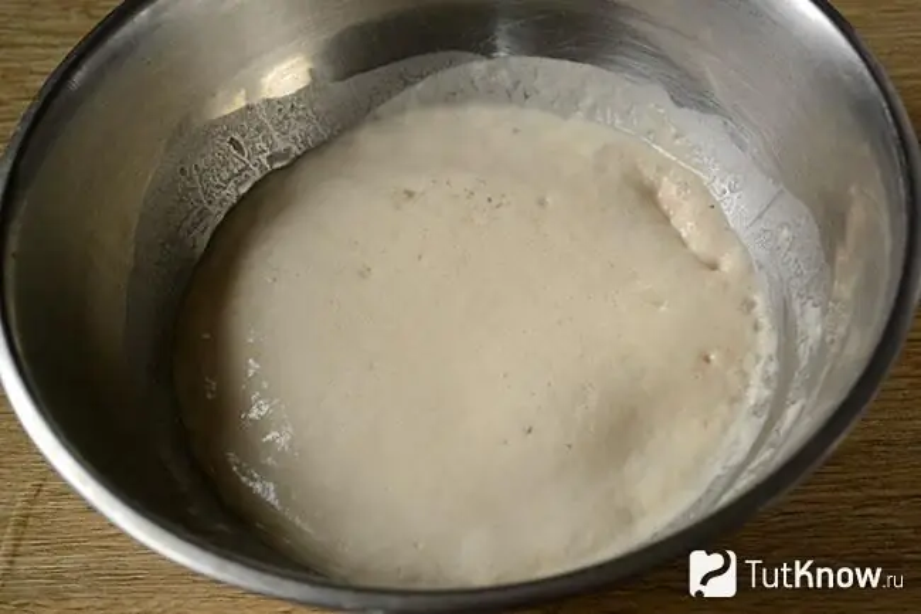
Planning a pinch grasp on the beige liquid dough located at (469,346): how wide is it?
Approx. 16.5 cm
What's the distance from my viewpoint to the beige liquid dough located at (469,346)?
Approx. 50.0 cm
